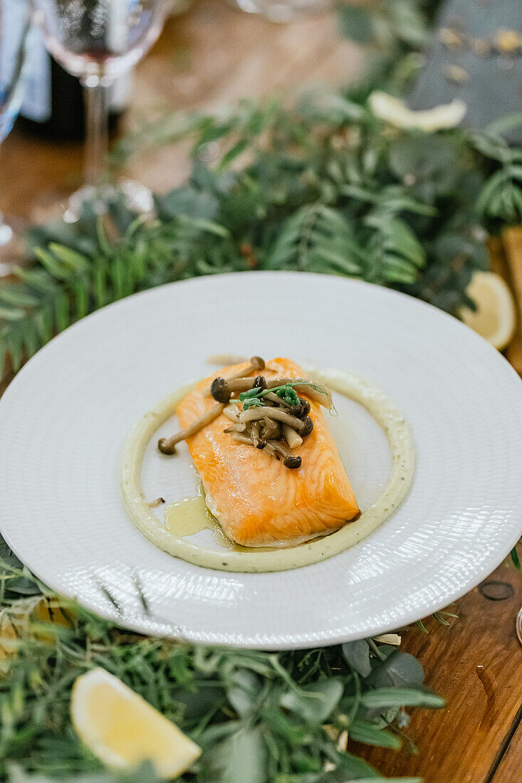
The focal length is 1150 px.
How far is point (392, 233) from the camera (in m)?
0.791
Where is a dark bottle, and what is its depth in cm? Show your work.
Location: (60, 98)
Endpoints: (25, 82), (117, 124)
Size in the image = sqrt((117 - 25)^2 + (124 - 82)^2) = 101 px
True size: about 8.7 cm
Depth = focal length * true size / size in the image = 1150 * 8.7 / 101 = 99.1 cm
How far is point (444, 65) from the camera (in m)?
0.962
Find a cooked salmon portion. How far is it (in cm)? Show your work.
Location: (265, 477)
Endpoints: (186, 396), (332, 531)
Size in the image = sqrt((332 - 186)^2 + (531 - 396)^2) = 199 px
True size: about 10.5 cm
Depth = focal length * true size / size in the image = 1150 * 10.5 / 199 = 60.7 cm
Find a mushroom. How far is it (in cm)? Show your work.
Location: (271, 415)
Endpoints: (241, 411), (310, 430)
Size in the image = sqrt((310 - 241)^2 + (430 - 411)^2) = 72 px
True size: about 3.9 cm
Depth = focal length * true size / size in the image = 1150 * 3.9 / 72 = 62.3 cm
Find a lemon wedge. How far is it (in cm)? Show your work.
Location: (127, 727)
Endpoints: (72, 690), (186, 767)
Size in the image = sqrt((186 - 72)^2 + (767 - 690)^2) = 138 px
True size: about 6.0 cm
Depth = focal length * true size / size in the image = 1150 * 6.0 / 138 = 50.0 cm
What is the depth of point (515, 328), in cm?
78.7
